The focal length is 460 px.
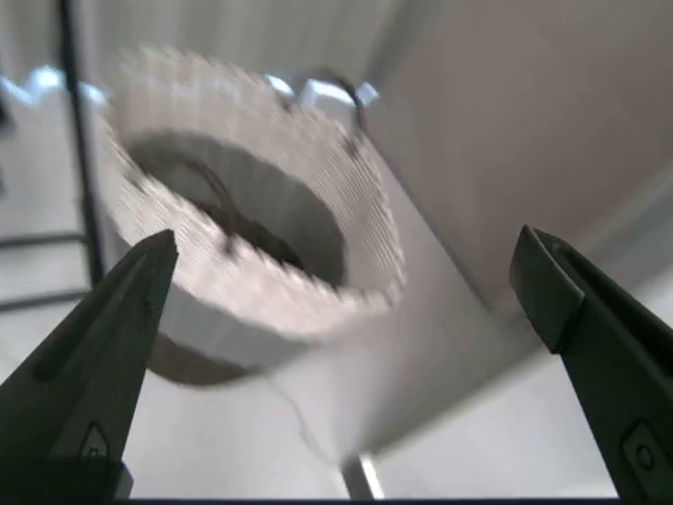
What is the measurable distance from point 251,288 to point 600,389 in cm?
46.0

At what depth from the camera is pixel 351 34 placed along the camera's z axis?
1.472 meters

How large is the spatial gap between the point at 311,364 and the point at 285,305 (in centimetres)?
41.6

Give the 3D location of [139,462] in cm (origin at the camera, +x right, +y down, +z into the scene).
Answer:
(-31.9, 34.0, 71.5)

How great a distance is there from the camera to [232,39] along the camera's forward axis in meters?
1.286

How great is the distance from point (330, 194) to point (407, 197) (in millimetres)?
598

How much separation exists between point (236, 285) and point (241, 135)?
1.174ft

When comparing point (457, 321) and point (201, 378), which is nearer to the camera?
point (201, 378)

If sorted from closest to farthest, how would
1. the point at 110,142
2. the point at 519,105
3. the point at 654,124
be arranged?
the point at 110,142, the point at 654,124, the point at 519,105

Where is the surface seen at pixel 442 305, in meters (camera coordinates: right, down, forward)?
(0.268, 0.134, 1.178)

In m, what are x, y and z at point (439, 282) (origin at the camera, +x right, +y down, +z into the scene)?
(0.271, 0.080, 1.224)

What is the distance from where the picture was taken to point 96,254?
0.880m

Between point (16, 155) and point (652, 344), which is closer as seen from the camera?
point (652, 344)

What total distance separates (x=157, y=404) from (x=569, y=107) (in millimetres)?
1025

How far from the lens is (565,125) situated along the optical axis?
101.4cm

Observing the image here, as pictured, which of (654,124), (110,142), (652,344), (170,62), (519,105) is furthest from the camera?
(519,105)

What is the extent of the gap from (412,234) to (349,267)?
0.557 m

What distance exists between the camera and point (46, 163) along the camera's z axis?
1.009m

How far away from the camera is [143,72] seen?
711 millimetres

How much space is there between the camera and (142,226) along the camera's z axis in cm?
56.5

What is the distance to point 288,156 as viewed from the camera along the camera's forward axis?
828 mm

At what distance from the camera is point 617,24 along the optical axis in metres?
0.917

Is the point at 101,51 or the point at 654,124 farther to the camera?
the point at 101,51
